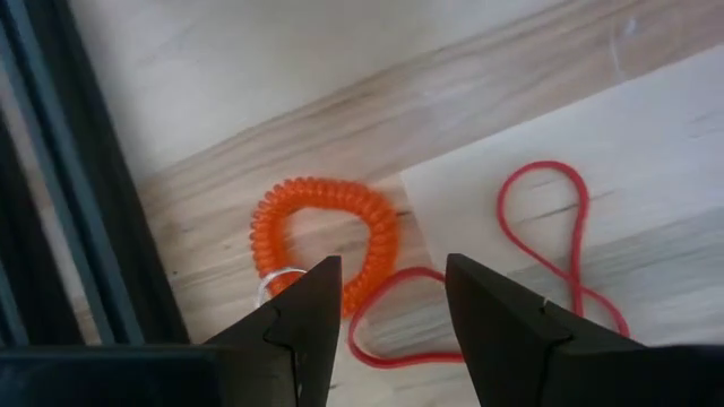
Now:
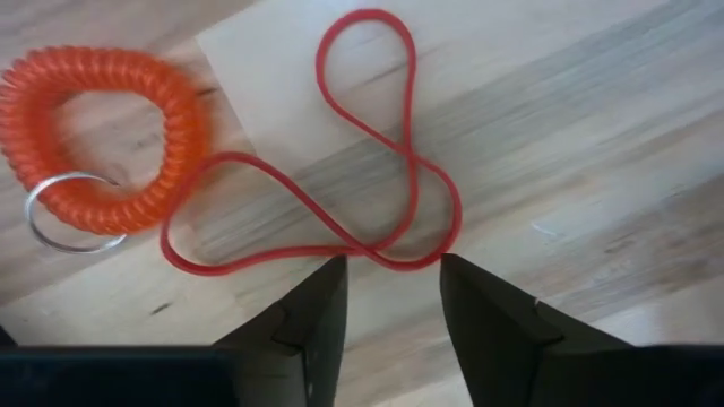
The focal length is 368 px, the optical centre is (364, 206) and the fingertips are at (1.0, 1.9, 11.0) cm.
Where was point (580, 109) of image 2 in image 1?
out of view
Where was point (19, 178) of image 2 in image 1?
[257, 267]
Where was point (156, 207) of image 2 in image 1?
[350, 302]
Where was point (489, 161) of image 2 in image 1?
[653, 297]
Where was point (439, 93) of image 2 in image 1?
[607, 232]
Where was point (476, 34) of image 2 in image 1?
[648, 184]
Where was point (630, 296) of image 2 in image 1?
out of view
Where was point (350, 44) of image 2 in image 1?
[527, 186]
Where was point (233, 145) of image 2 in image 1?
[415, 257]
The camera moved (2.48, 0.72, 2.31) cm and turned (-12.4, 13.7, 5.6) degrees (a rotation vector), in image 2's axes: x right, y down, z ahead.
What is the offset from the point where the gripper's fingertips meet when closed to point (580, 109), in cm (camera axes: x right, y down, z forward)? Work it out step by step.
Match in image 1: out of view, so can't triangulate
Depth by eye ≈ 10.2 cm
Right of the camera = (x - centre x) · depth / focal length = (580 - 364) · 10.2 / 368 = 6.0 cm
Down from the camera = (y - centre y) · depth / focal length = (109 - 206) · 10.2 / 368 = -2.7 cm
Offset = (right, down, depth) - fingertips = (6.0, -2.7, 10.2) - (1.0, 1.9, 11.0) = (5.0, -4.6, -0.8) cm
Between the fingers? no
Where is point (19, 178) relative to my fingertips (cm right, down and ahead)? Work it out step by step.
Match in image 1: (257, 267)
Lens distortion: small
With the camera's turn undone = (257, 267) rotated by (12.4, -13.7, -5.6) degrees = (158, 204)
Shift in x = 158 - 19 = 139 px
Pixels from centre = 158 - 364 = -206 px
Depth = (focal length · move right - pixels from centre · move ahead) / shift = (368 · 2.48 - (-206) · 2.31) / 139 = (912.64 - (-475.86)) / 139 = 1388.5 / 139 = 10.0 cm
Right of the camera = (x - centre x) · depth / focal length = (19 - 364) · 10.0 / 368 = -9.4 cm
Down from the camera = (y - centre y) · depth / focal length = (178 - 206) · 10.0 / 368 = -0.8 cm
Offset = (right, down, depth) - fingertips = (-9.4, -0.8, 10.0) - (1.0, 1.9, 11.0) = (-10.4, -2.7, -1.0) cm
Between the fingers? no
